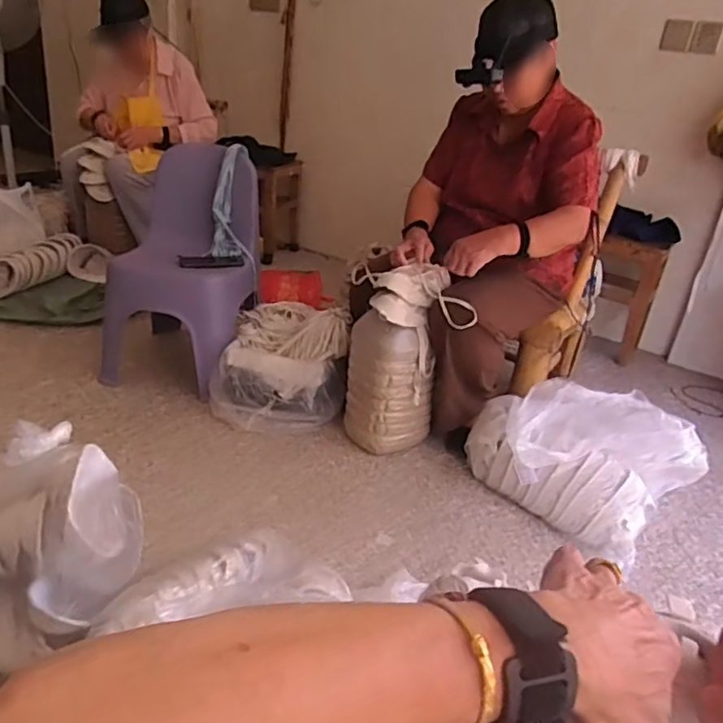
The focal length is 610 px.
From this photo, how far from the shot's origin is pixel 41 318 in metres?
1.833

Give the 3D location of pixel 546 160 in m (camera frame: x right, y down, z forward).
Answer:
(0.400, -0.435, 1.318)

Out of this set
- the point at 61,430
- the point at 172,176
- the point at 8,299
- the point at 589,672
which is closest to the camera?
the point at 589,672

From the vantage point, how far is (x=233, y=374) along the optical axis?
1452 millimetres

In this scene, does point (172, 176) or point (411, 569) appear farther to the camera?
point (172, 176)

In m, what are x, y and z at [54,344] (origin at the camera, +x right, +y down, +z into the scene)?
(-0.860, -0.047, 1.706)

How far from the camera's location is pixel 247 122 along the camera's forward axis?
8.785 feet

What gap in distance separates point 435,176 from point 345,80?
4.050ft

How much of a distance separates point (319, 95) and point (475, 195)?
1.376 m

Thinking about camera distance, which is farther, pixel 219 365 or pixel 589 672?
pixel 219 365

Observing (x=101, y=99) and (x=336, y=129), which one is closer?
(x=101, y=99)

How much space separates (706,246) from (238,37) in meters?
2.004

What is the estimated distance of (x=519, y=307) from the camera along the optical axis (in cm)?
137.3

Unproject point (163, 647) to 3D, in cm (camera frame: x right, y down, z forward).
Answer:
(-6.7, 9.7, 20.7)

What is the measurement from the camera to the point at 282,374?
146.4 centimetres

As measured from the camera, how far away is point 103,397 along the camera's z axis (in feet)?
4.942

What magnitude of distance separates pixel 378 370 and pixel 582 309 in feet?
1.945

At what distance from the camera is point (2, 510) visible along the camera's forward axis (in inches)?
30.19

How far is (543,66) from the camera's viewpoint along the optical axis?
1.272m

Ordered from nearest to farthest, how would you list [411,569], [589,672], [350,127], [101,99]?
1. [589,672]
2. [411,569]
3. [101,99]
4. [350,127]

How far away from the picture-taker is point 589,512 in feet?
3.971

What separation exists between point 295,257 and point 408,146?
0.685m

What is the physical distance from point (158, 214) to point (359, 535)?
3.287 ft
